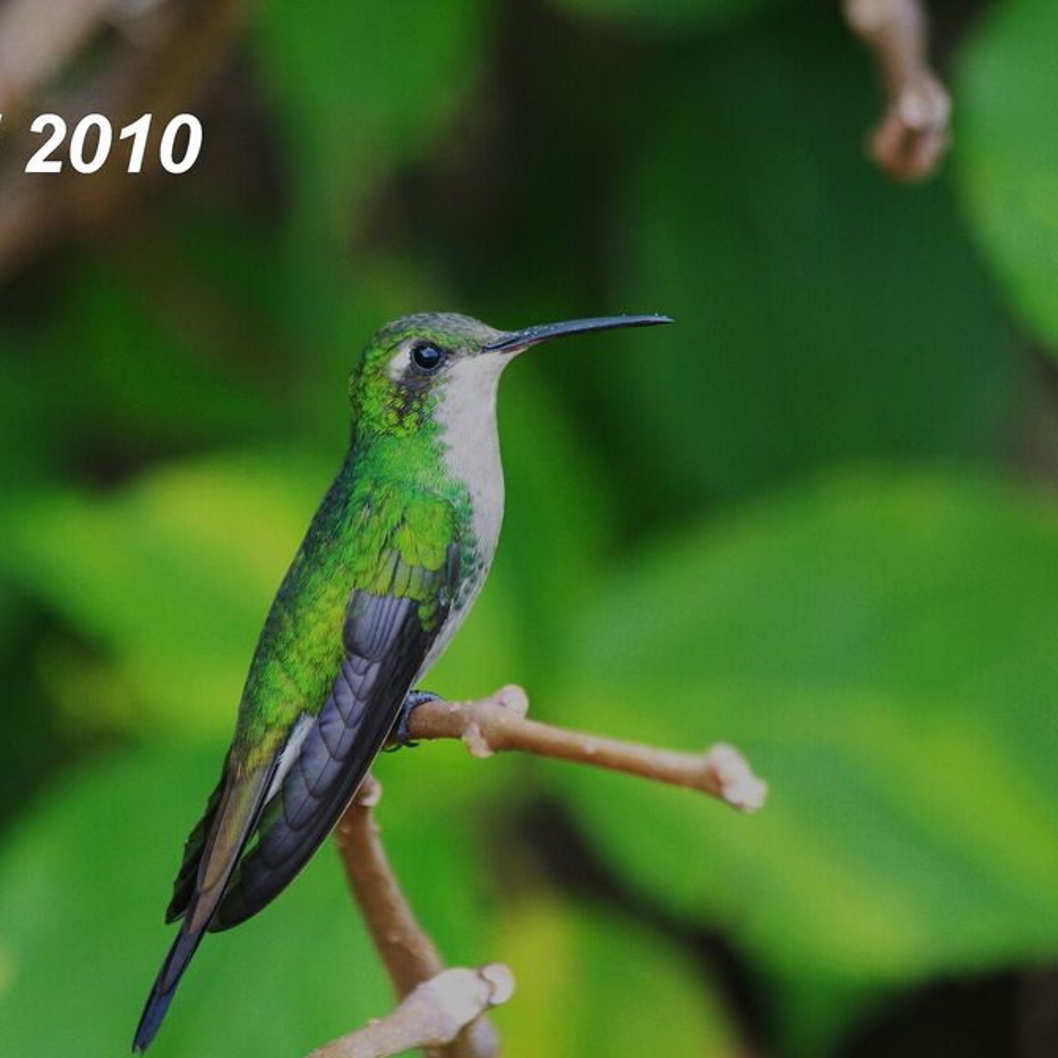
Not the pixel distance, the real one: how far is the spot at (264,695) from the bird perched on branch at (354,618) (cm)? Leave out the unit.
1.3
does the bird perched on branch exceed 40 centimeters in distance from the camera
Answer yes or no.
No
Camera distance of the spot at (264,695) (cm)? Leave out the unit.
31.6
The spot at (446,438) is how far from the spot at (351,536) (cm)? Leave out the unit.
1.6
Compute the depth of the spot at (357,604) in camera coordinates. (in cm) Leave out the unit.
31.6
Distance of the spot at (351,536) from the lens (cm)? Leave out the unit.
32.3
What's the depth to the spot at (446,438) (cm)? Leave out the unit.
31.8
